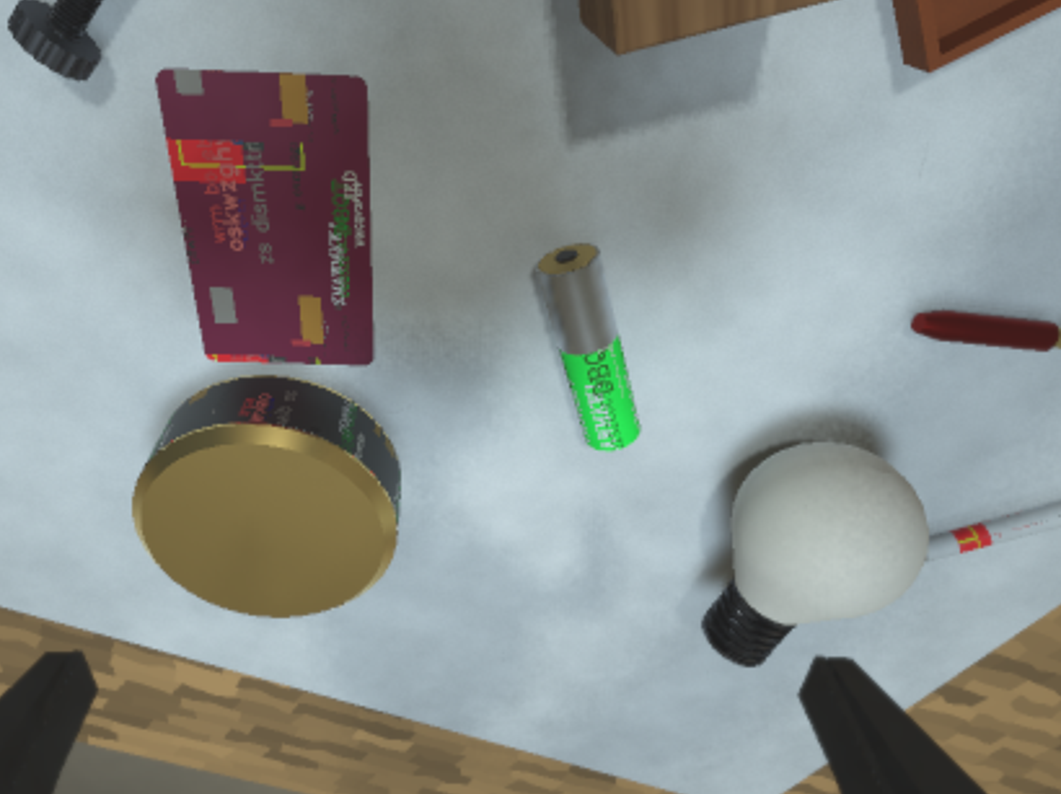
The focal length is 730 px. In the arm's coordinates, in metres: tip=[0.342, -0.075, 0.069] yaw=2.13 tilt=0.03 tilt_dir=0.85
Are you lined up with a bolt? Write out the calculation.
Bolt: pixel (68, 19)
Where the gripper would land: (445, 276)
Error right in the picture ≈ -0.087 m
Error up in the picture ≈ 0.069 m
Picture right, in the arm's axes = (cos(yaw), sin(yaw)) = (cos(2.13), sin(2.13)) = (-0.531, 0.848)
Picture up, in the arm's axes = (-sin(yaw), cos(yaw)) = (-0.848, -0.531)
Move = error right × picture right + error up × picture up = -0.087 × (-0.531, 0.848) + 0.069 × (-0.848, -0.531) = (-0.012, -0.110) m
Goal = tip + move = (0.342, -0.075) + (-0.012, -0.110) = (0.330, -0.185) m
Length of the move = √((-0.012)² + (-0.110)²) = 0.111 m
Lined up (within 0.02 m)? 0.111 ≥ 0.02, so no
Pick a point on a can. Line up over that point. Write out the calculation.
Can: pixel (270, 497)
Where the gripper would land: (445, 276)
Error right in the picture ≈ -0.054 m
Error up in the picture ≈ -0.057 m
Picture right, in the arm's axes = (cos(yaw), sin(yaw)) = (cos(2.13), sin(2.13)) = (-0.531, 0.848)
Picture up, in the arm's axes = (-sin(yaw), cos(yaw)) = (-0.848, -0.531)
Move = error right × picture right + error up × picture up = -0.054 × (-0.531, 0.848) + (-0.057) × (-0.848, -0.531) = (0.077, -0.016) m
Goal = tip + move = (0.342, -0.075) + (0.077, -0.016) = (0.419, -0.091) m
Length of the move = √(0.077² + (-0.016)²) = 0.079 m
Lined up before the move (within 0.02 m)? 0.079 ≥ 0.02, so no
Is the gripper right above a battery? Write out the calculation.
Battery: pixel (588, 345)
Where the gripper would land: (445, 276)
Error right in the picture ≈ 0.041 m
Error up in the picture ≈ -0.013 m
Picture right, in the arm's axes = (cos(yaw), sin(yaw)) = (cos(2.13), sin(2.13)) = (-0.531, 0.848)
Picture up, in the arm's axes = (-sin(yaw), cos(yaw)) = (-0.848, -0.531)
Move = error right × picture right + error up × picture up = 0.041 × (-0.531, 0.848) + (-0.013) × (-0.848, -0.531) = (-0.011, 0.042) m
Goal = tip + move = (0.342, -0.075) + (-0.011, 0.042) = (0.331, -0.033) m
Length of the move = √((-0.011)² + 0.042²) = 0.043 m
Lined up (within 0.02 m)? 0.043 ≥ 0.02, so no
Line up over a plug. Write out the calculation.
Plug: pixel (1018, 334)
Where the gripper would land: (445, 276)
Error right in the picture ≈ 0.172 m
Error up in the picture ≈ -0.015 m
Picture right, in the arm's axes = (cos(yaw), sin(yaw)) = (cos(2.13), sin(2.13)) = (-0.531, 0.848)
Picture up, in the arm's axes = (-sin(yaw), cos(yaw)) = (-0.848, -0.531)
Move = error right × picture right + error up × picture up = 0.172 × (-0.531, 0.848) + (-0.015) × (-0.848, -0.531) = (-0.079, 0.154) m
Goal = tip + move = (0.342, -0.075) + (-0.079, 0.154) = (0.263, 0.079) m
Length of the move = √((-0.079)² + 0.154²) = 0.173 m
Lined up before the move (within 0.02 m)? 0.173 ≥ 0.02, so no
